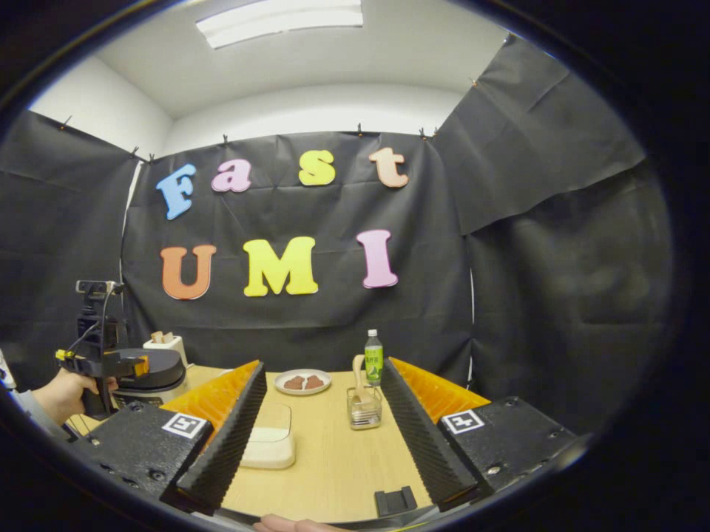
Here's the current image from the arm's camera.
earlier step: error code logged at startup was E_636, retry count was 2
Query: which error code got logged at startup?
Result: the error code logged at startup was E_636.
Query: From where this photo was taken, how far away is the white plate seen at [302, 381]? Report lengths in millimetres.
Result: 732 mm
Query: How far from the camera would you say the point at [394, 174] is? Report lengths in millimetres.
Result: 1208 mm
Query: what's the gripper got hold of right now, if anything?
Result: nothing, the jaws are open
Query: which of the point at [327, 161] and the point at [231, 105] does the camera see from farther away
Result: The point at [231, 105]
Query: Based on this photo, what's the distance between the white plate seen at [302, 381] and the point at [310, 329]? Report lengths in millimetres.
Result: 346 mm
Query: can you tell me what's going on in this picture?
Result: an open gripper points at a wooden table with a plate of food, a green bottle and some containers, in front of black curtains with colourful letters spelling fast umi, while a hand at the left holds another device.
